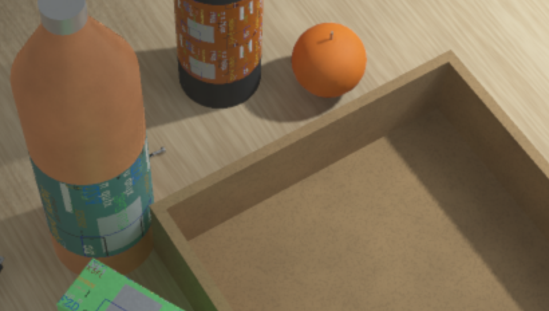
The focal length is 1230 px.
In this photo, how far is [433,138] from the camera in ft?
3.634

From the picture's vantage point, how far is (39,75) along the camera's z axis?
81.9cm

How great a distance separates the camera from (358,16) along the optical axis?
118.3 centimetres

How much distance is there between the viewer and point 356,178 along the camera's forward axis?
1.084m

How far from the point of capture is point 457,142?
110.6 cm

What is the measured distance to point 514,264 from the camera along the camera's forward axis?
1.043 meters

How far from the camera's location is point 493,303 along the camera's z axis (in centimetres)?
102.3

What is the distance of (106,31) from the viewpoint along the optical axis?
833mm
